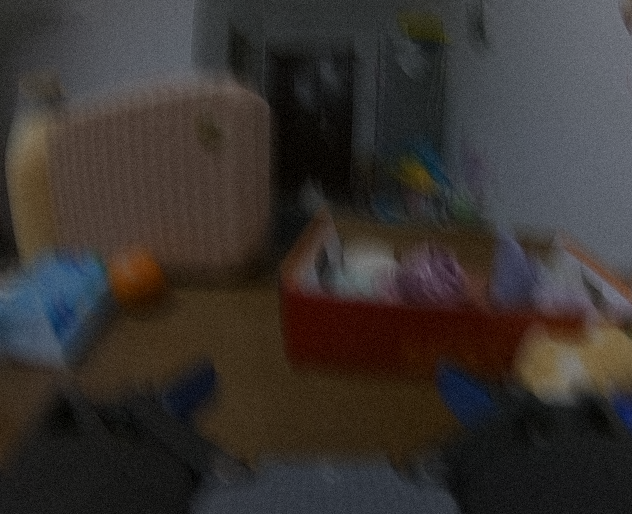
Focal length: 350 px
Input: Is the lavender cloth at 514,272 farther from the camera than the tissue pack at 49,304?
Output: Yes
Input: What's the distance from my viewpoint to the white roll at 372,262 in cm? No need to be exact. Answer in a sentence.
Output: The camera is 39 cm from the white roll at 372,262.
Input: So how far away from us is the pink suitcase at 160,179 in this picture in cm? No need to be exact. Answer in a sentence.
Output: The depth is 36 cm.
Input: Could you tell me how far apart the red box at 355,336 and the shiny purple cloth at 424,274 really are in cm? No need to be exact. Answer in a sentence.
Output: I get 9 cm.
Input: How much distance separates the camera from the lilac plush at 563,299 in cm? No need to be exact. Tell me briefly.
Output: Maybe 26 cm.
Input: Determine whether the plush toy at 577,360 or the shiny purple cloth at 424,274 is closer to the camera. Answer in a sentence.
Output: It looks like the plush toy is nearer.
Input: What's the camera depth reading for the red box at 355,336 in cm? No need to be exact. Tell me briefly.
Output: 24 cm or so.
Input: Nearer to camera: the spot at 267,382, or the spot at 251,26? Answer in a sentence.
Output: The spot at 267,382 sits closer.
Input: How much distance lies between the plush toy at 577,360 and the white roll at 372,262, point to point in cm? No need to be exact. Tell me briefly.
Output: Roughly 25 cm in a straight line.
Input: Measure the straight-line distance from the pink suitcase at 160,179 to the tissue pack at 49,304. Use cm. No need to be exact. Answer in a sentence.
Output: They're about 19 cm apart.
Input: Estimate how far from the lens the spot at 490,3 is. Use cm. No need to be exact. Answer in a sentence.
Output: It's 146 cm away.
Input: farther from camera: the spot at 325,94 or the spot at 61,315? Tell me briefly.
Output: Probably the spot at 325,94.
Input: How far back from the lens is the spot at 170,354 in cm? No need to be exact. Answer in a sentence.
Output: I'd say 27 cm.
